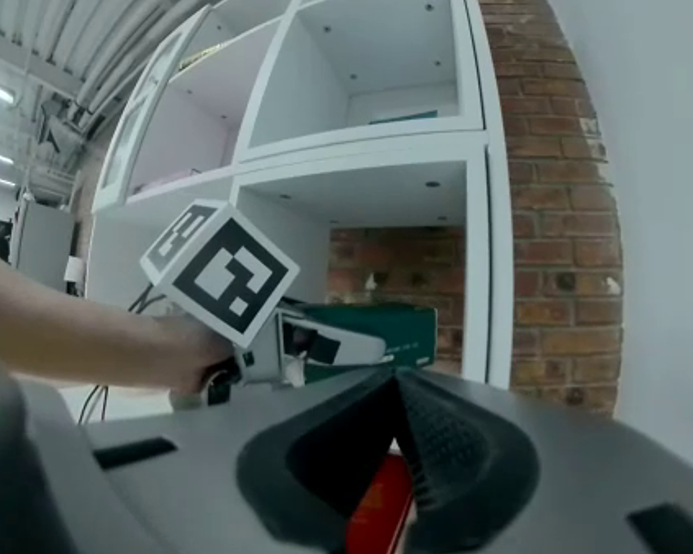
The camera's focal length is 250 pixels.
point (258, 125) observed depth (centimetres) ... 28.8
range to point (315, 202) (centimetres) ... 32.7
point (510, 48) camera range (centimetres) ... 39.5
